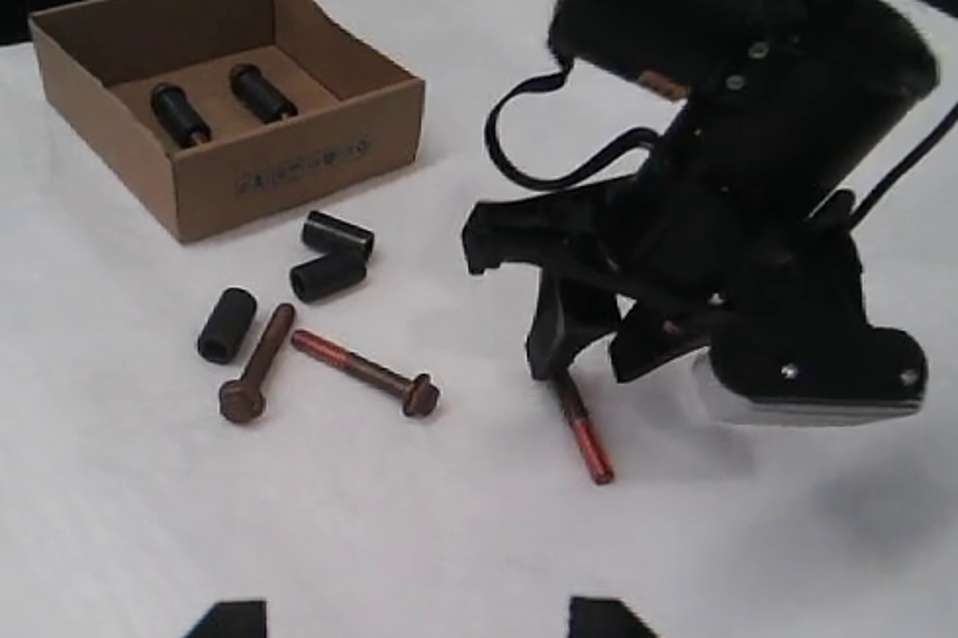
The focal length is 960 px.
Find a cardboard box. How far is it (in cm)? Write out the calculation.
Location: (298, 163)
Endpoints: (79, 136), (395, 60)
Size in the image = √((395 - 79)² + (136 - 60)²) = 325 px
Actual size ≈ 16.9 cm
Distance from the camera = focal length · actual size / size in the image = 960 · 16.9 / 325 = 49.9 cm
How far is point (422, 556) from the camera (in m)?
0.380
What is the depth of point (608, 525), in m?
0.405
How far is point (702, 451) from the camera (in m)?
0.439
